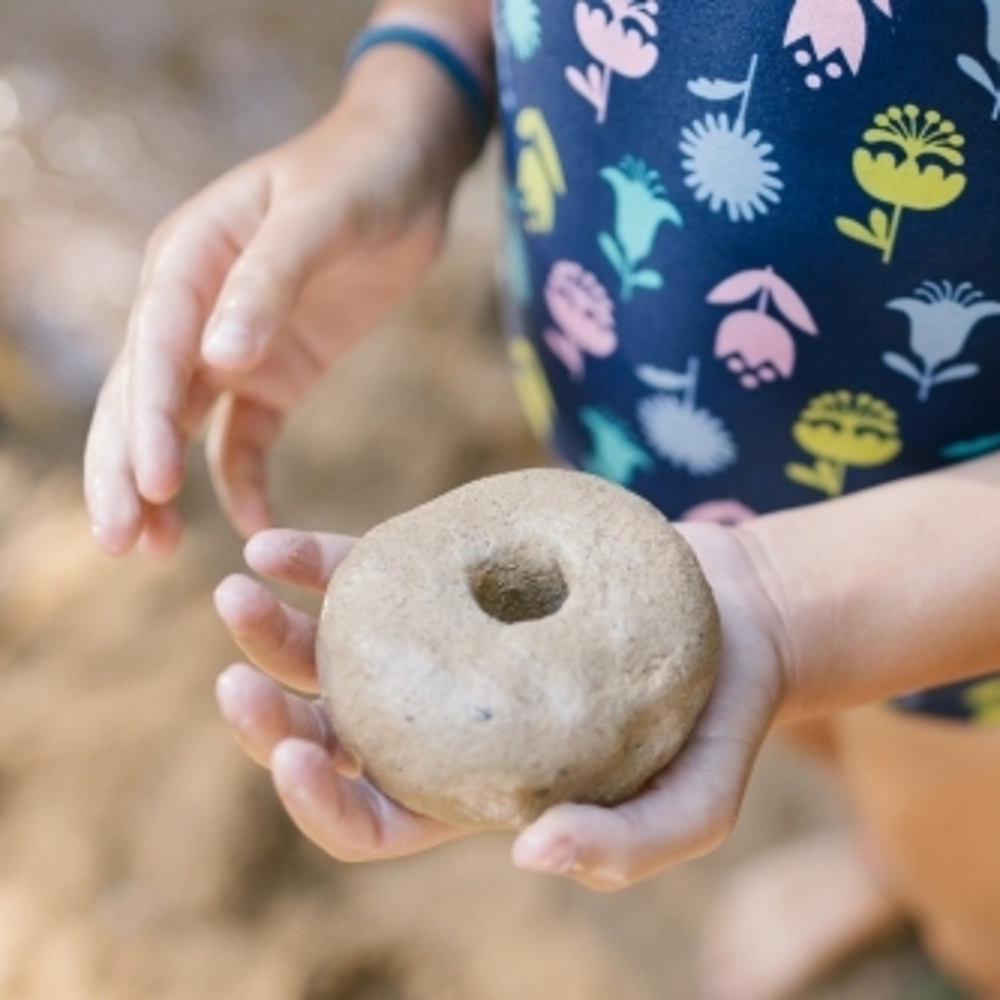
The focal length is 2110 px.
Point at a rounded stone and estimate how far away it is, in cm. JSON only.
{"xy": [518, 647], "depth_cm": 44.3}
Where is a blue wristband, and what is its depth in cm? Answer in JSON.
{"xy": [433, 55], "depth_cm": 58.5}
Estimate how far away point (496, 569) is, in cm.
46.9
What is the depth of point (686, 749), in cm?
45.0
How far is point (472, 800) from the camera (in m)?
0.435
